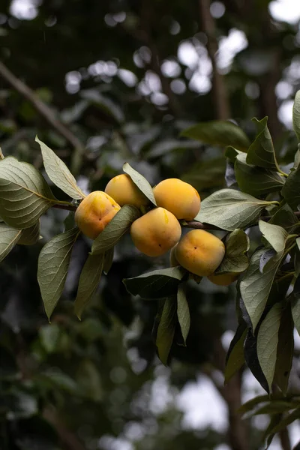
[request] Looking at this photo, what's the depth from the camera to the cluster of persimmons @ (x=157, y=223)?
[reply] 1.055 meters
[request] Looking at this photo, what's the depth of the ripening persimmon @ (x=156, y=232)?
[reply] 1.052 meters
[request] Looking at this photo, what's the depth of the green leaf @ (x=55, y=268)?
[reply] 1.096 meters
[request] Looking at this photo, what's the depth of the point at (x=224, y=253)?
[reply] 1.102 meters
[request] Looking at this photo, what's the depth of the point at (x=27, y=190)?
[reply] 1.076 meters
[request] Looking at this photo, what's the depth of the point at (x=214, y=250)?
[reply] 1.086 meters
